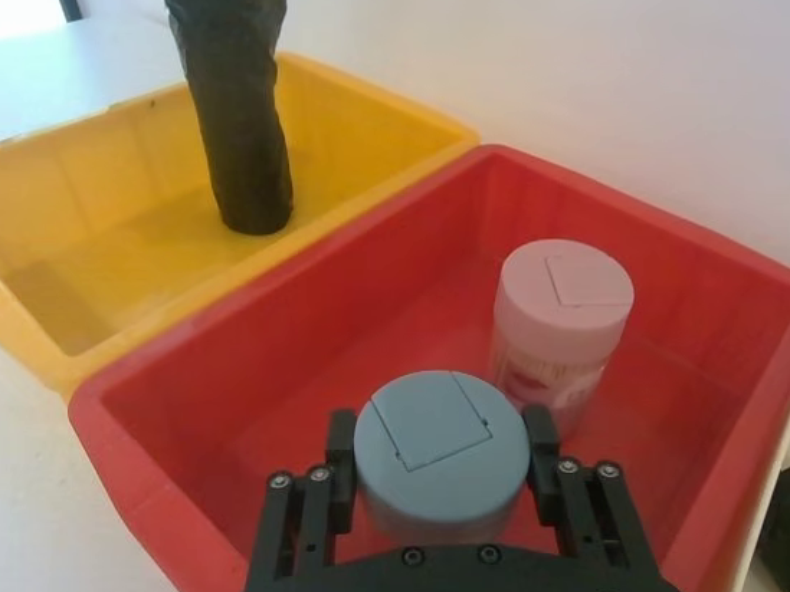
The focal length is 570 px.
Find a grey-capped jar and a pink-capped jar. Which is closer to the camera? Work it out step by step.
Grey-capped jar: pixel (441, 449), depth ≈ 15.7 cm
Pink-capped jar: pixel (560, 329), depth ≈ 19.2 cm
Depths: 15.7 < 19.2
Answer: grey-capped jar
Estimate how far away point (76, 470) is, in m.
0.23
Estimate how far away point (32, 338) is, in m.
0.20
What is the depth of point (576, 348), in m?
0.20
